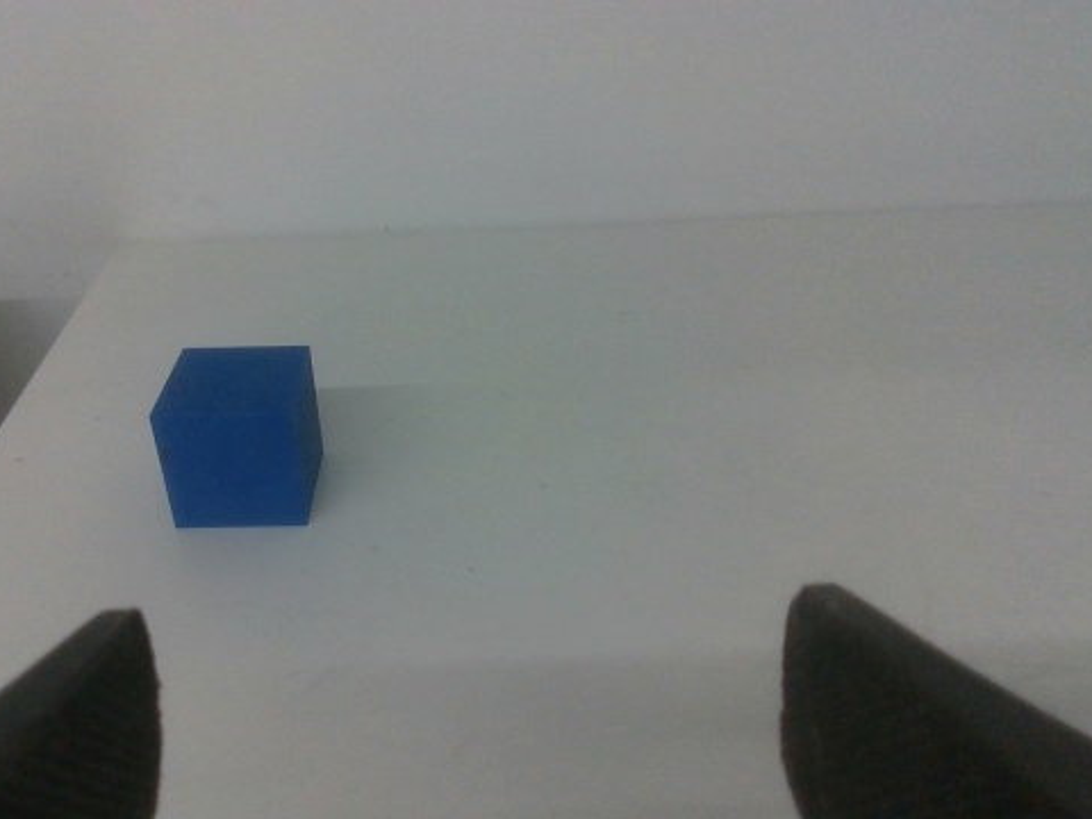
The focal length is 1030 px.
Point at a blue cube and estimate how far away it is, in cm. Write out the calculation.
Location: (235, 410)
Opposite edges: (233, 349), (239, 527)
Size in pixels = √((239 − 233)² + (527 − 349)²) = 178 px
Physical size ≈ 6.8 cm
Depth = focal length × physical size ÷ size in pixels = 1030 × 6.8 ÷ 178 = 39.3 cm
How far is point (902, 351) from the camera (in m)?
0.48
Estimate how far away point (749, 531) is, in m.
0.38
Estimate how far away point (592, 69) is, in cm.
58.1
